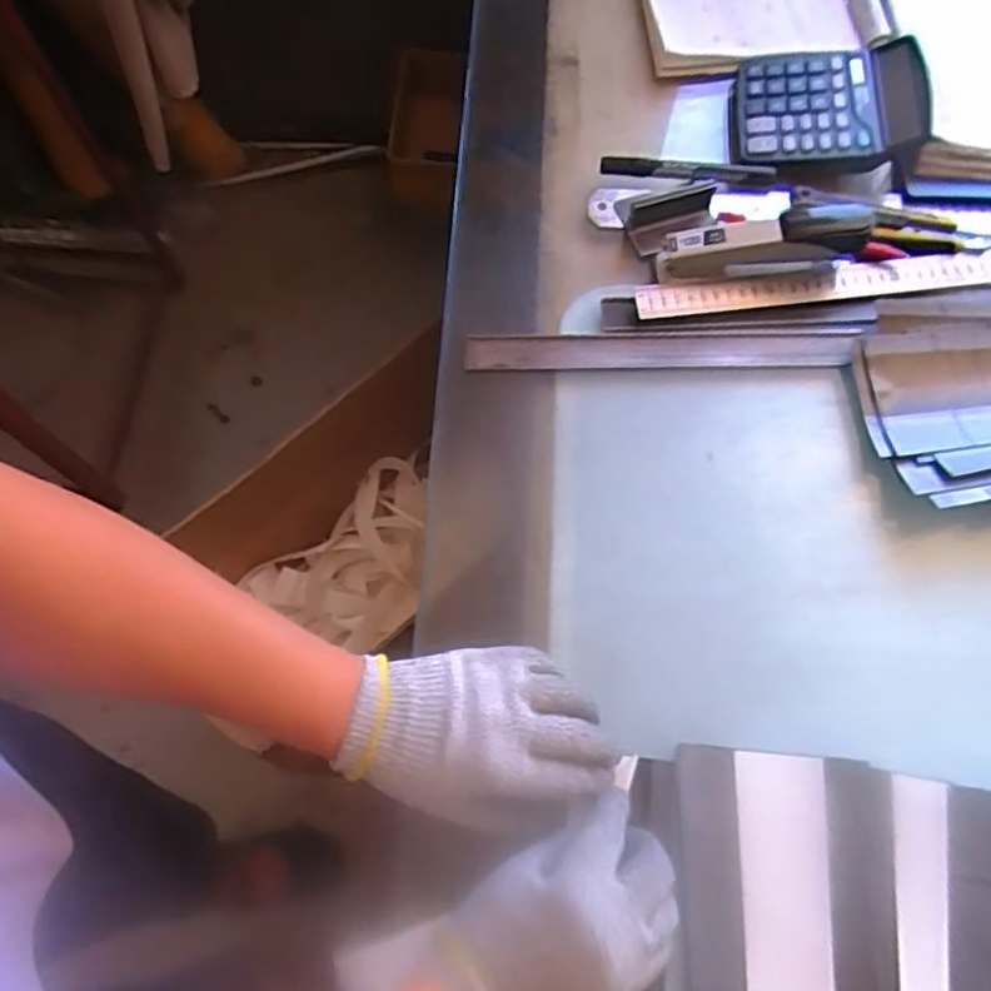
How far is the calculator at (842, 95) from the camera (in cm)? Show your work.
Endpoints: (729, 128), (932, 99)
Physical size ≈ 17.3 cm
Size in pixels = sqrt((932 - 729)^2 + (128 - 99)^2) = 205 px
Focal length ≈ 760 px
Distance = focal length * physical size / size in pixels = 760 * 17.3 / 205 = 64.1 cm
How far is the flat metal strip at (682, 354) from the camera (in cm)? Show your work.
Endpoints: (464, 352), (851, 352)
Physical size ≈ 29.2 cm
Size in pixels = 851 - 464 = 387 px
Distance = focal length * physical size / size in pixels = 760 * 29.2 / 387 = 57.3 cm
